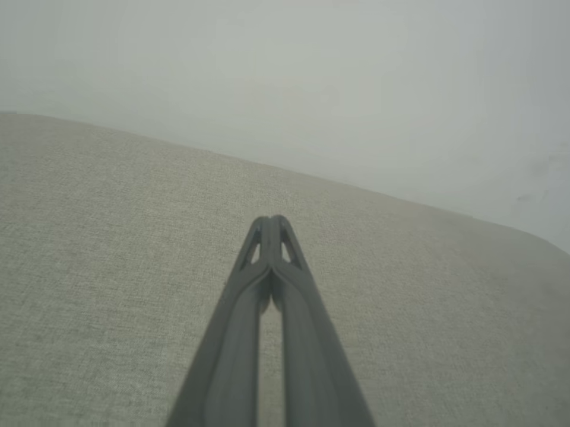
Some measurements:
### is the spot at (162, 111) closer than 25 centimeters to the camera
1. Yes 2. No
2. No

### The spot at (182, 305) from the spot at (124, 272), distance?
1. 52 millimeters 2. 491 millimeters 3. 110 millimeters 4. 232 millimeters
1. 52 millimeters

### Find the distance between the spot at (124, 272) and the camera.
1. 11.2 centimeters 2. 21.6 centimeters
2. 21.6 centimeters

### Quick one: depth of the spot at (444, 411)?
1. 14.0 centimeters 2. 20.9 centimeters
2. 20.9 centimeters

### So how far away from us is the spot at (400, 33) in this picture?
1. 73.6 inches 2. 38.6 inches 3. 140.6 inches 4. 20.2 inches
4. 20.2 inches

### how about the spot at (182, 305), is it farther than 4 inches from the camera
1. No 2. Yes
2. Yes

